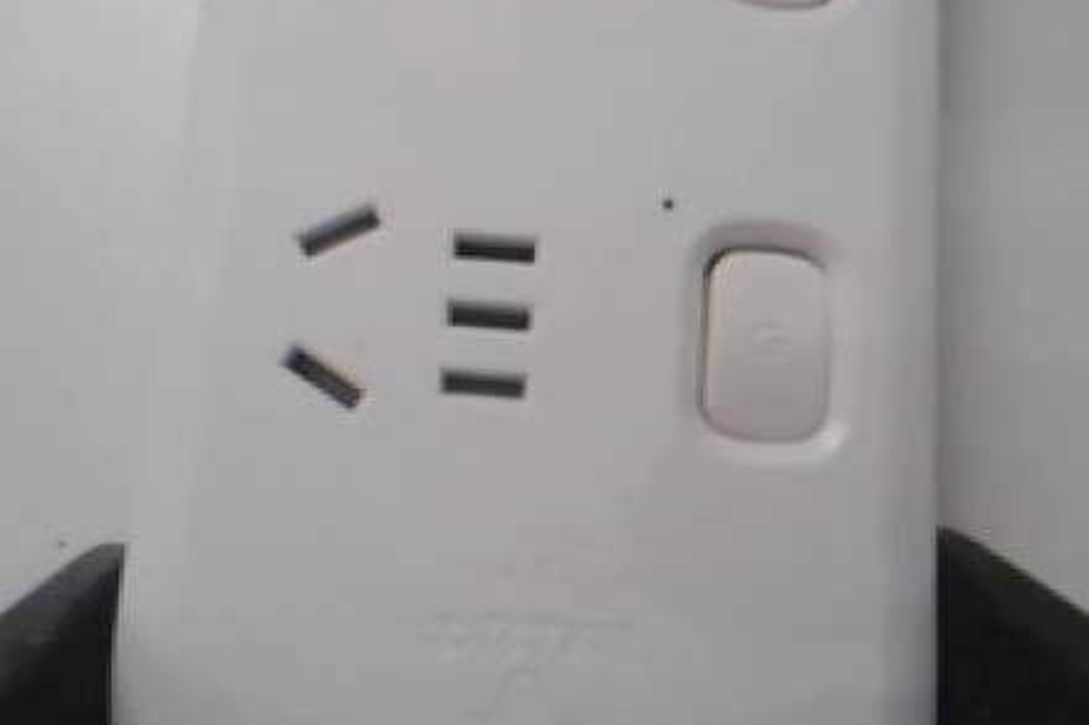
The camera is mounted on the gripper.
(1) A scanner reads this picture one horizontal line at a time, beginning with the top line. Which of the power strip or the switch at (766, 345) does it reach first?
Solution: the switch
(2) Is the claim 'the switch is not on the left side of the photo' correct?
Solution: yes
(3) To tow the switch over to the power strip, which way should the robot drag it, left or right?
Solution: left
(4) With y pointing up, when moving the mouse from the power strip to the switch, is the vertical offset positive or negative?
Solution: positive
